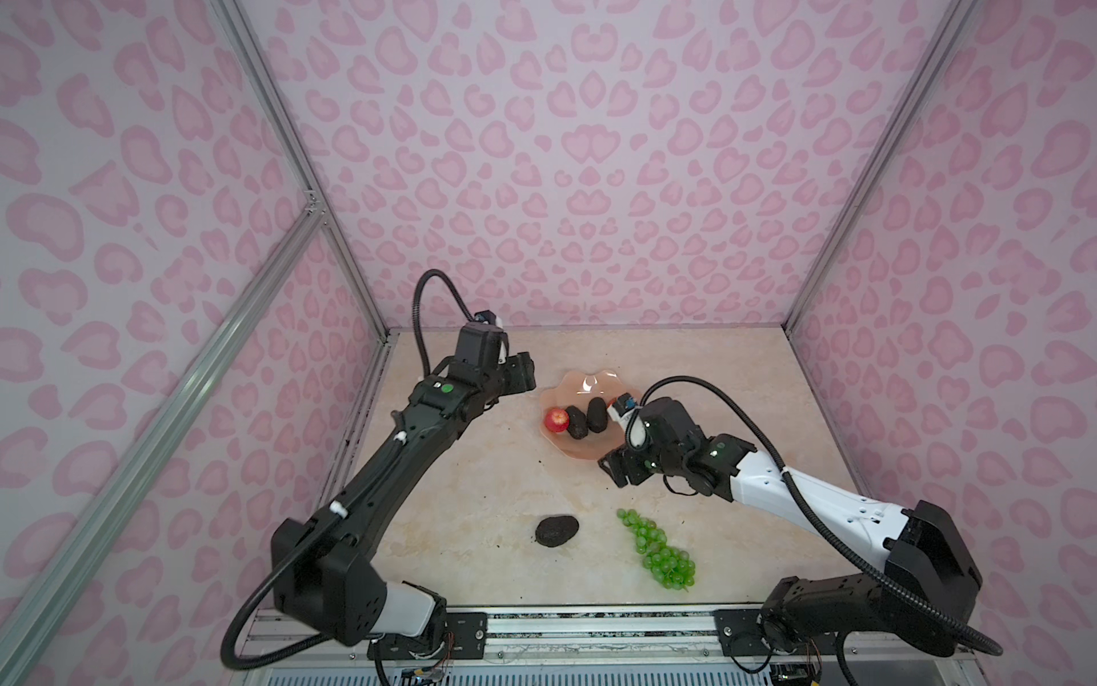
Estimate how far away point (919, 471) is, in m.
0.84
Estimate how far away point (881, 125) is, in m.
0.85
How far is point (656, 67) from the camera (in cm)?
78.9
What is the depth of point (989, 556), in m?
0.70
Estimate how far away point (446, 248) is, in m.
1.07
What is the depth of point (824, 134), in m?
0.87
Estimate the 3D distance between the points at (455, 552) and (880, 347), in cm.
100.1
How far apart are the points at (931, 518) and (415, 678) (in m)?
0.79
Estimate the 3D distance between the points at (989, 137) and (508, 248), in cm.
90.9
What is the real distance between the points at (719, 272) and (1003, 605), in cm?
82.2
